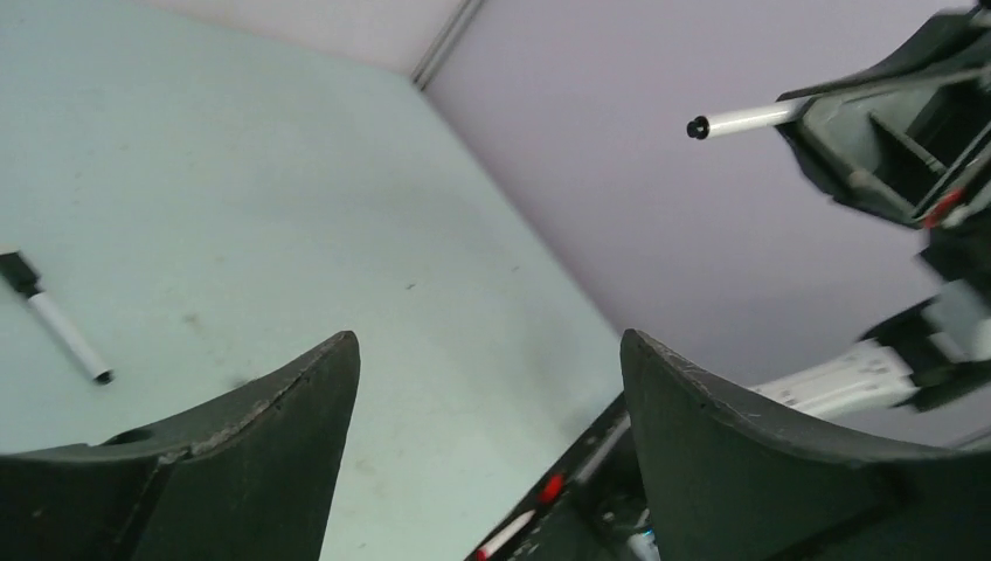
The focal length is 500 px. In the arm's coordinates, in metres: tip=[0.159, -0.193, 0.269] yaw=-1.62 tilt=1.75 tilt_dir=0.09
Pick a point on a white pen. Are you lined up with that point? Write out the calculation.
White pen: at (22, 277)
Going straight down, the gripper lands: below the picture
Offset right in the picture ≈ -0.180 m
Offset up in the picture ≈ 0.144 m
Picture right, in the arm's axes = (cos(yaw), sin(yaw)) = (cos(-1.62), sin(-1.62)) = (-0.049, -0.999)
Picture up, in the arm's axes = (-sin(yaw), cos(yaw)) = (0.999, -0.049)
Move = offset right · picture right + offset up · picture up = -0.180 · (-0.049, -0.999) + 0.144 · (0.999, -0.049) = (0.153, 0.173) m
Goal = tip + move = (0.159, -0.193) + (0.153, 0.173) = (0.312, -0.020) m
Length of the move = √(0.153² + 0.173²) = 0.231 m
Lined up (within 0.02 m)? 0.231 ≥ 0.02, so no
